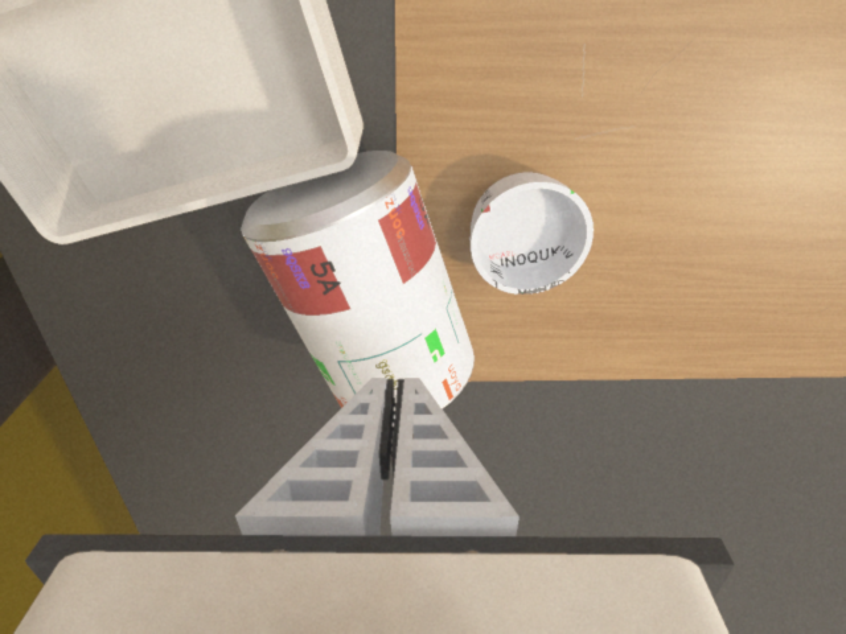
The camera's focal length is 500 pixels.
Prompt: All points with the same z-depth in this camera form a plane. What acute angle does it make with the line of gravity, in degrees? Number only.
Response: 56

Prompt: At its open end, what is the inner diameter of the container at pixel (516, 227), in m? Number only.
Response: 0.052

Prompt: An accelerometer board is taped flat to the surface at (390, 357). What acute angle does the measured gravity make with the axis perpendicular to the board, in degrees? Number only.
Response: 10

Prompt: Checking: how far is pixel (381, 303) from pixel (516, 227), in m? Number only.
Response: 0.093

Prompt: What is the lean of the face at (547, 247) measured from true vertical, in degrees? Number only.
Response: 90

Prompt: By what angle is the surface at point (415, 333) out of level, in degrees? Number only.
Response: 31

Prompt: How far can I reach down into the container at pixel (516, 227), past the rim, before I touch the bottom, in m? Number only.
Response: 0.018

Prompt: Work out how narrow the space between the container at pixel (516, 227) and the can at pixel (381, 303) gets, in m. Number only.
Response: 0.015

